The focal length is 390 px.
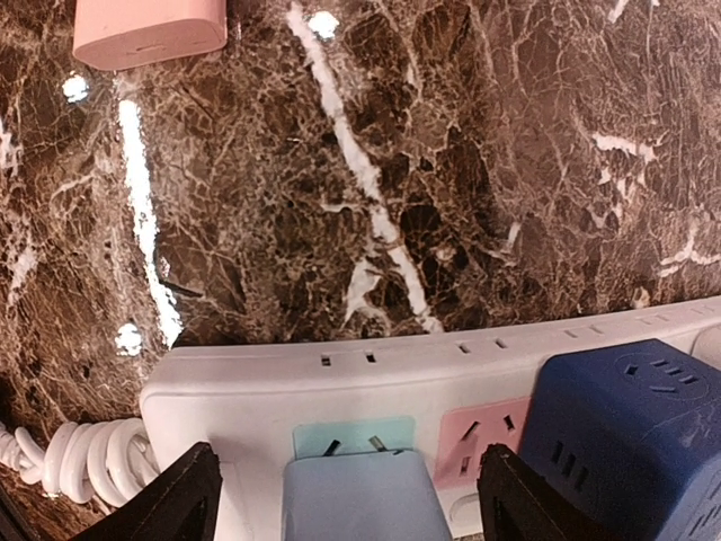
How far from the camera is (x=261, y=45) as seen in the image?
0.101 meters

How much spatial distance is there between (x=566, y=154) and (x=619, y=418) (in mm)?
93

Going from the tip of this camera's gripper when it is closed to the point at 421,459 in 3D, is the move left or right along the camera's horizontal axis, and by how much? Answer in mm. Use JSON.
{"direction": "right", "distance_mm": 20}

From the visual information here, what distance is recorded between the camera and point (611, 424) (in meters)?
0.071

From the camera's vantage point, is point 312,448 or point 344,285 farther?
point 344,285

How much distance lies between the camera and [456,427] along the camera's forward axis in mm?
104

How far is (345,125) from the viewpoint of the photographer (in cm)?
11.0

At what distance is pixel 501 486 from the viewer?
7.9 cm

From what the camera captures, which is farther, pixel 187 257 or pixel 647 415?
pixel 187 257

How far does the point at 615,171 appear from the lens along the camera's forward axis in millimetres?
124

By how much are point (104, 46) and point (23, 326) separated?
0.348ft

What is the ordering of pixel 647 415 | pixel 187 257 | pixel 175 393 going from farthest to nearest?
pixel 187 257 > pixel 175 393 > pixel 647 415

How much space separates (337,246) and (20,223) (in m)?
0.114

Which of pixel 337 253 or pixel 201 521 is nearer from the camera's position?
pixel 201 521

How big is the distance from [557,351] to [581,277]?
0.045 metres

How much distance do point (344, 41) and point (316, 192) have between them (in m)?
0.048

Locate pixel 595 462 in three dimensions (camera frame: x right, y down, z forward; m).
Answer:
(0.059, 0.046, 0.073)

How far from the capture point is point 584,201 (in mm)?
125

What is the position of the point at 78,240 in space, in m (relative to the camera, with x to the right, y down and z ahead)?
(-0.091, -0.010, 0.107)

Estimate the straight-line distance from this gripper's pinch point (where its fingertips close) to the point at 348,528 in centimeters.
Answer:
2.2

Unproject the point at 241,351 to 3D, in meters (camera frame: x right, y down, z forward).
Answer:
(-0.033, 0.024, 0.114)

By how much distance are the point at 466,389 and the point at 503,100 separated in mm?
92

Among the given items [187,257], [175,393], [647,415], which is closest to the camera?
[647,415]

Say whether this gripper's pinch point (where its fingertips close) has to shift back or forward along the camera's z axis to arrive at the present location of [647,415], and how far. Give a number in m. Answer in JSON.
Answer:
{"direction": "back", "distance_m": 0.028}

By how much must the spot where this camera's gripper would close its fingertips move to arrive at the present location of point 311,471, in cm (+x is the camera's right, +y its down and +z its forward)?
(-1.0, 0.0, -0.2)

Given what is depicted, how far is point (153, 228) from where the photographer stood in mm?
110

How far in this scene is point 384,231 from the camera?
0.119m
